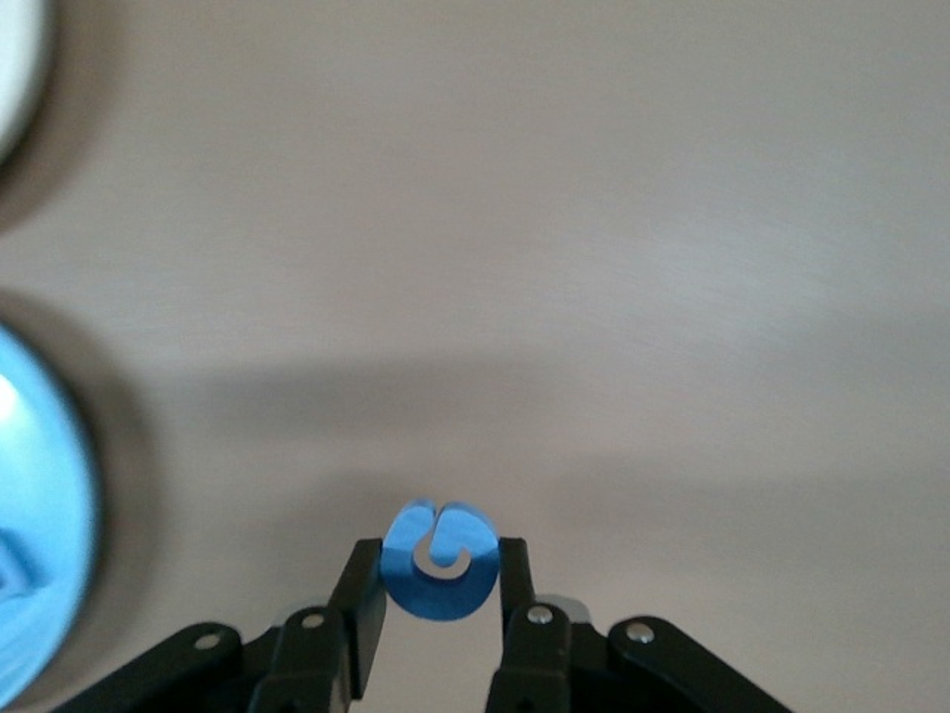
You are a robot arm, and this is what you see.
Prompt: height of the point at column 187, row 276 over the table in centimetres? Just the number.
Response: 0.0

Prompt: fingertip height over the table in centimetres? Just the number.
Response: 8.3

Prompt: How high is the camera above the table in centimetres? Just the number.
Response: 24.2

